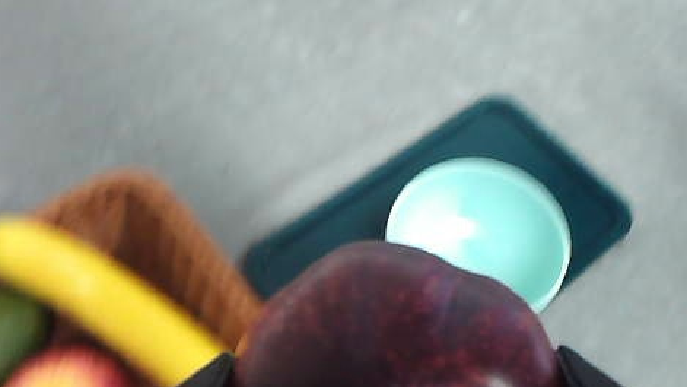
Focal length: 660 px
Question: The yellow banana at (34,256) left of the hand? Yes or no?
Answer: yes

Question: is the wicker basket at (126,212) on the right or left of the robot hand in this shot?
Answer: left

